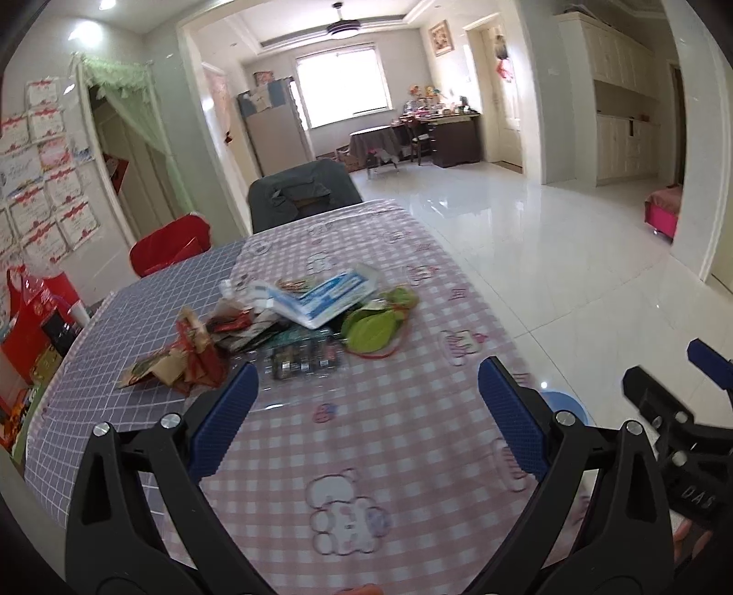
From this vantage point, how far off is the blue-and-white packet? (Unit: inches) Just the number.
15.3

